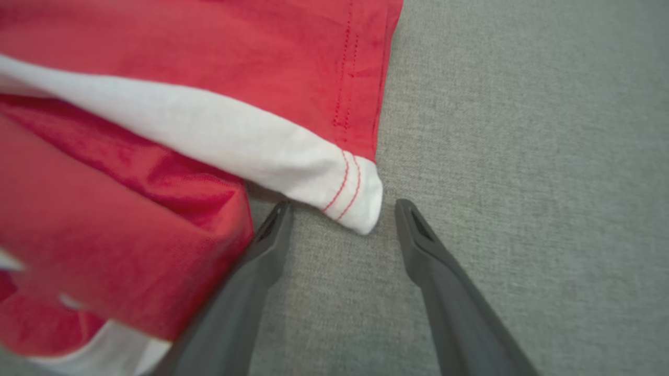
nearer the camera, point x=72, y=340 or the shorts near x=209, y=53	point x=72, y=340
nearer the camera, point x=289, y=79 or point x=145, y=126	point x=145, y=126
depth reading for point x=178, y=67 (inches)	3
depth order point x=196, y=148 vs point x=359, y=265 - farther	point x=359, y=265
